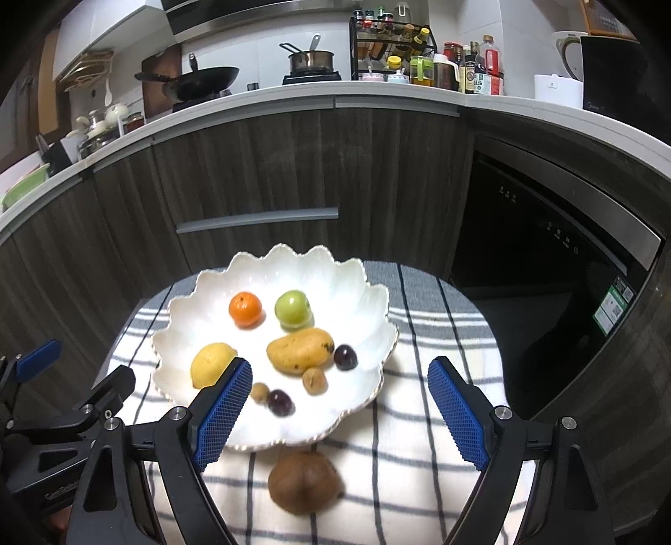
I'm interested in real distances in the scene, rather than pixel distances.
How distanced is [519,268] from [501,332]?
180 millimetres

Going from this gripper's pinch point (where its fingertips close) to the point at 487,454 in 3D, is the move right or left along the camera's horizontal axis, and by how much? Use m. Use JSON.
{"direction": "right", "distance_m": 0.044}

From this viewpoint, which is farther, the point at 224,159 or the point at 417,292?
the point at 224,159

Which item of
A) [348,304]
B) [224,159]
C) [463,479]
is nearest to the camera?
[463,479]

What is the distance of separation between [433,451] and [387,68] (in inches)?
45.45

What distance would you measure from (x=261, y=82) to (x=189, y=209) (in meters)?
0.735

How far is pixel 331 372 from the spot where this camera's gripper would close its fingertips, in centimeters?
16.5

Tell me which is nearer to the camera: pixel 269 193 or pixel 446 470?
pixel 446 470

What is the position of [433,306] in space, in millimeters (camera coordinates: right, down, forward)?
(139, 27, 367)

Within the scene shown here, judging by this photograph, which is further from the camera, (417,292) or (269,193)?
(269,193)

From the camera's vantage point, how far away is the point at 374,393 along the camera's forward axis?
19.7cm

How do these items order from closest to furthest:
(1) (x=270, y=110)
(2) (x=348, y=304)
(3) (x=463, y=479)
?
(3) (x=463, y=479) → (2) (x=348, y=304) → (1) (x=270, y=110)

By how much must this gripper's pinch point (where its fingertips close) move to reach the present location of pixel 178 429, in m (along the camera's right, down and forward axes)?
(-0.053, 0.009, -0.067)

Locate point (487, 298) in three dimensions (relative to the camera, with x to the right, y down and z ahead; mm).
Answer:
(410, 29, 634)

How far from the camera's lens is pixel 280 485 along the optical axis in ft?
0.525

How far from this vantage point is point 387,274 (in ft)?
1.406

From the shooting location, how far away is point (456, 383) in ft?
0.296

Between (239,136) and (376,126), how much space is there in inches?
15.28

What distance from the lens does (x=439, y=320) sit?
1.130 feet

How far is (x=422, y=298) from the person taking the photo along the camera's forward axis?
381 millimetres

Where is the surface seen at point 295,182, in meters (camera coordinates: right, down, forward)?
(-0.131, -0.313, 0.715)

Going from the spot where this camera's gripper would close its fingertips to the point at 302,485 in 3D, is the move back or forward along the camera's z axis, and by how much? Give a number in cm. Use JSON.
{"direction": "forward", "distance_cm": 2.8}

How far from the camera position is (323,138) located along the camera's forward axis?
0.630m

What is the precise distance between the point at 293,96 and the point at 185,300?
0.569 metres

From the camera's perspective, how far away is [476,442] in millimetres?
64

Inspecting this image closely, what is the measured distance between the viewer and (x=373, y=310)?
29.9 cm

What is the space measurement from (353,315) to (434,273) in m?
0.707
